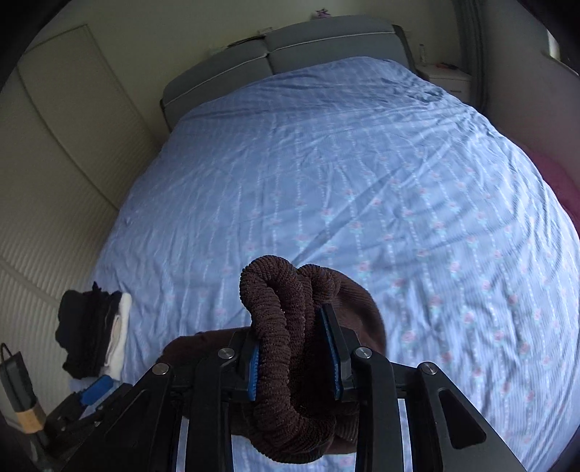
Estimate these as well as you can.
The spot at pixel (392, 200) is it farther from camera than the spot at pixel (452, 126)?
no

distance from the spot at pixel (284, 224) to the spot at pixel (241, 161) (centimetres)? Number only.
32.9

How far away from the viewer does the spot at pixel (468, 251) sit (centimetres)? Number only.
28.8

